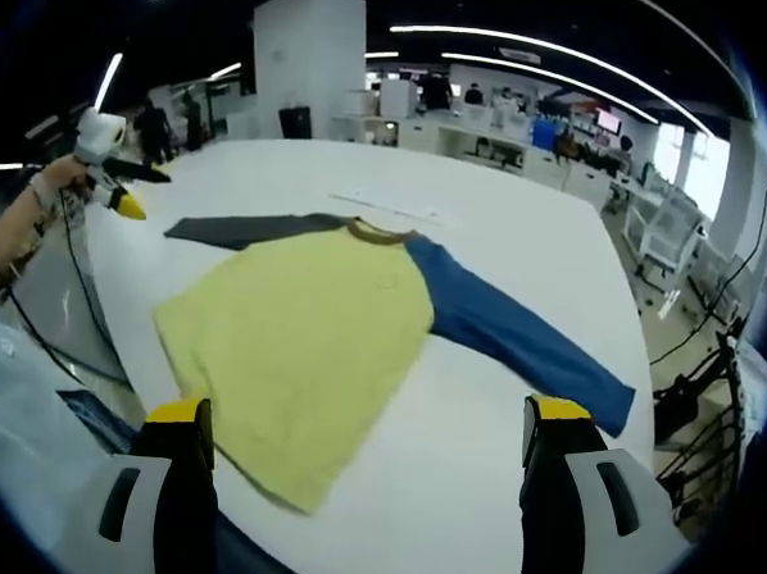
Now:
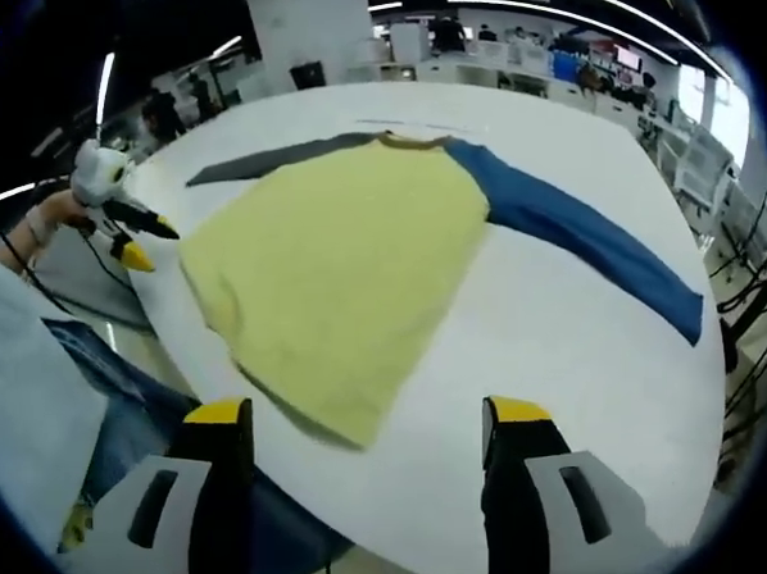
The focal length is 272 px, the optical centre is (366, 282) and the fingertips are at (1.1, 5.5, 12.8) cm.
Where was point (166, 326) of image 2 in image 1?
[143, 384]
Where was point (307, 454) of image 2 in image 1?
[264, 511]
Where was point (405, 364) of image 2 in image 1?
[346, 453]
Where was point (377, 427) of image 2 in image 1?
[320, 498]
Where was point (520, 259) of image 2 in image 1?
[452, 372]
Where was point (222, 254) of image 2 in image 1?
[197, 329]
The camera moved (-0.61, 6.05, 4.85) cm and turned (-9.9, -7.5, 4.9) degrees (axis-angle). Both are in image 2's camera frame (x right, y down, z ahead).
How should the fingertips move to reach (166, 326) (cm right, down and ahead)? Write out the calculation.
Match in image 1: (143, 384)
Lens distortion: too large to triangulate
Depth ≈ 23.3 cm
Right of the camera ≈ -21.8 cm
Down from the camera ≈ 4.8 cm
Offset = (right, down, depth) - fingertips = (-21.8, 4.8, 23.3) - (1.1, 5.5, 12.8) = (-22.9, -0.7, 10.5) cm
Between the fingers? no
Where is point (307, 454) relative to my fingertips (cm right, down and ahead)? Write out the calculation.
Match in image 1: (264, 511)
Lens distortion: too large to triangulate
Depth ≈ 14.2 cm
Right of the camera ≈ -3.7 cm
Down from the camera ≈ 10.7 cm
Offset = (right, down, depth) - fingertips = (-3.7, 10.7, 14.2) - (1.1, 5.5, 12.8) = (-4.8, 5.2, 1.4) cm
Between the fingers? no
